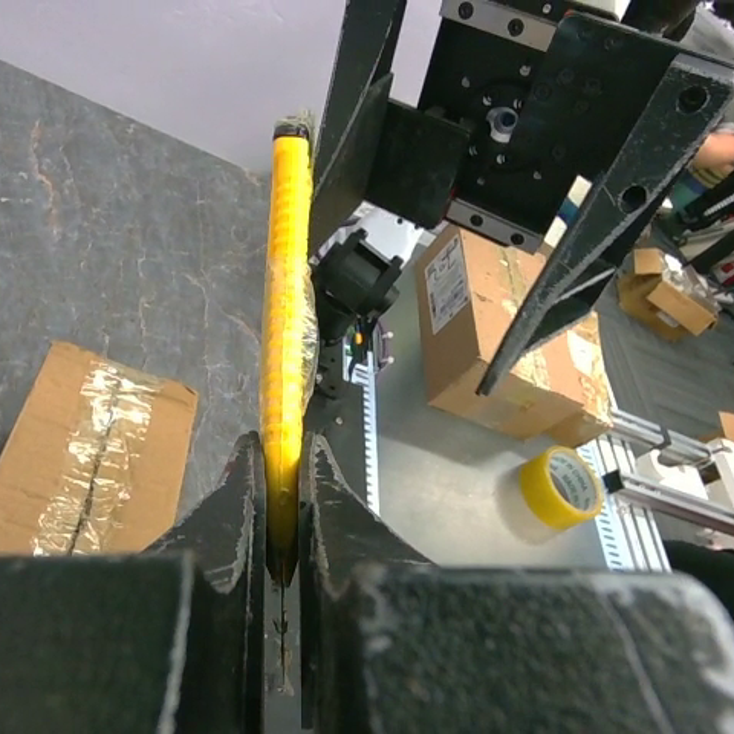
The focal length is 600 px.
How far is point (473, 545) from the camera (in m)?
0.665
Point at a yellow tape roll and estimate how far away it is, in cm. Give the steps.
Pixel: (560, 485)
Opposite edges: (540, 455), (580, 522)
Size in the image = sqrt((580 - 540)^2 + (522 - 455)^2) = 78 px
Physical size ≈ 9.0 cm
Distance = focal length * physical size / size in the image = 600 * 9.0 / 78 = 69.2 cm
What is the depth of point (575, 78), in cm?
21.1
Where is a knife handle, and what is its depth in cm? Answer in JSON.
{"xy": [285, 305], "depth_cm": 13.7}
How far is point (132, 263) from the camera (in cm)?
66.5
